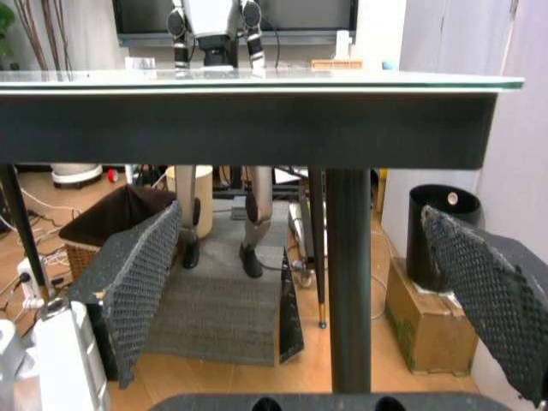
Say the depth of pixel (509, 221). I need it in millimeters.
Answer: 792mm.
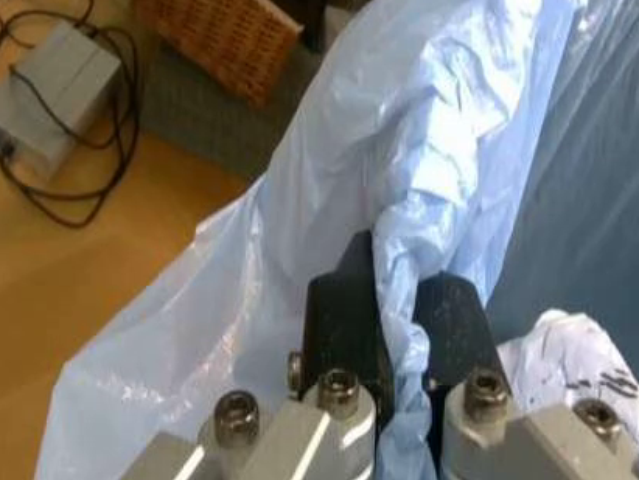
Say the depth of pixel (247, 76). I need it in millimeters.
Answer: 987mm.
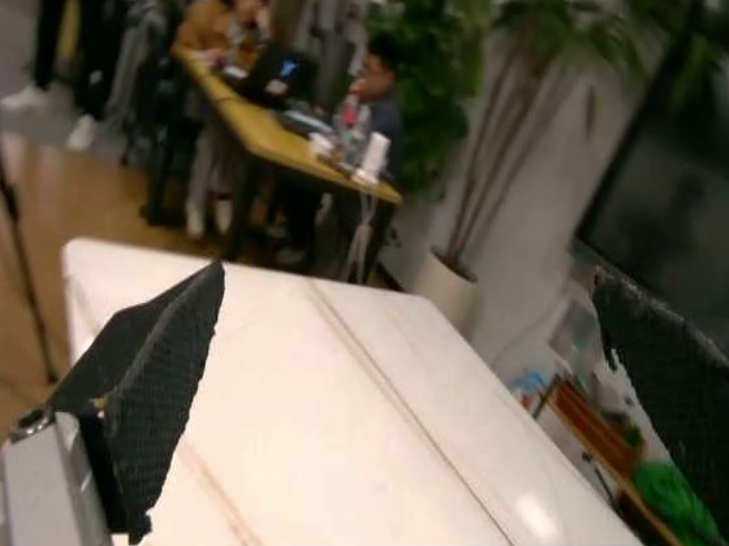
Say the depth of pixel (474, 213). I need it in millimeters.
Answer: 2584mm.
